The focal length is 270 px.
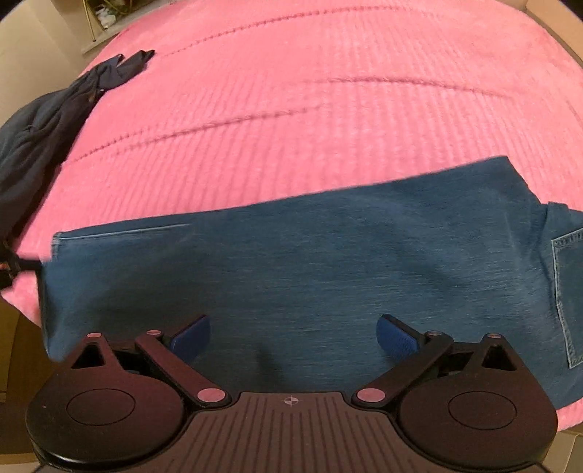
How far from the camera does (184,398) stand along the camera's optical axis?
0.191 ft

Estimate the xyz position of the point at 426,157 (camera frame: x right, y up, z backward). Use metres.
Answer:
(0.153, 0.094, -0.253)

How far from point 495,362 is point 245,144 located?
31.8 cm

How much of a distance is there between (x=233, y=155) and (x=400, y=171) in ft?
0.63

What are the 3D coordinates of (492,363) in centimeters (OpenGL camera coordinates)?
(7.2, -4.1, -6.8)

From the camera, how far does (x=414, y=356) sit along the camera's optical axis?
0.238 feet

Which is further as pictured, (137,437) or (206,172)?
(206,172)

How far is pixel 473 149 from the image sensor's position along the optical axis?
24.4cm

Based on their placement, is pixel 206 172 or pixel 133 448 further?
pixel 206 172

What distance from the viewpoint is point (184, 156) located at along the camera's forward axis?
338mm

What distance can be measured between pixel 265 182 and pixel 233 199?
39mm

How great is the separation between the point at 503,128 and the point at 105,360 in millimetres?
425

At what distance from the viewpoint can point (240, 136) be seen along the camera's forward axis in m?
0.32

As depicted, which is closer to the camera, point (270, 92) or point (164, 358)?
point (164, 358)

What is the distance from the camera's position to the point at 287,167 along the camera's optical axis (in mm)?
290

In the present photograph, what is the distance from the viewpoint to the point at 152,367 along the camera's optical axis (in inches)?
2.83

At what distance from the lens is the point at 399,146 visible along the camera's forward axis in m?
0.27
